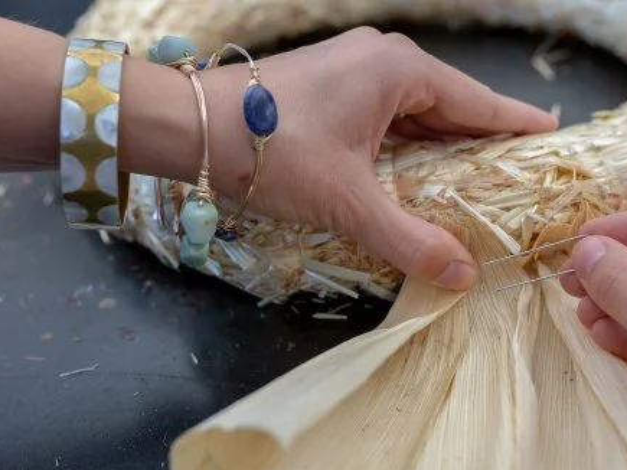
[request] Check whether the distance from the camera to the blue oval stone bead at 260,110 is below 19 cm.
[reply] no
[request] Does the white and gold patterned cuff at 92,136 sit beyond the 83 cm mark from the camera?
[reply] no
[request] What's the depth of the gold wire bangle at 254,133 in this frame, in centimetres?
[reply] 48.7 cm
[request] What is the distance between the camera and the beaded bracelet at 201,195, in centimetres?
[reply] 49.3 cm
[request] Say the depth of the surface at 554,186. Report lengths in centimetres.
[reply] 52.2 cm
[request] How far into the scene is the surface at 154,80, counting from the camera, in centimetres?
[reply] 49.0 cm
